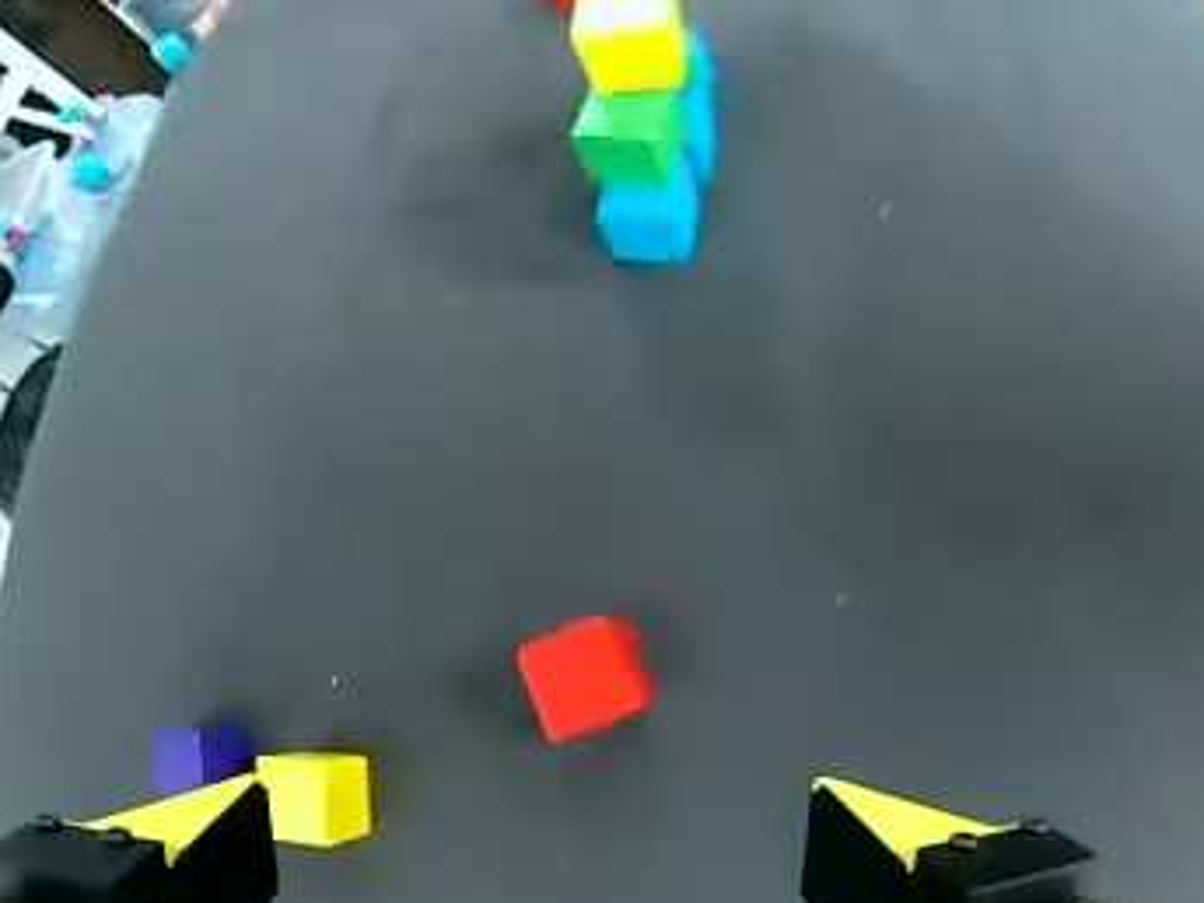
Please work out how wide the red cube at (582, 670) is. Measure in millimeters. Format: JSON
Answer: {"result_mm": 34}
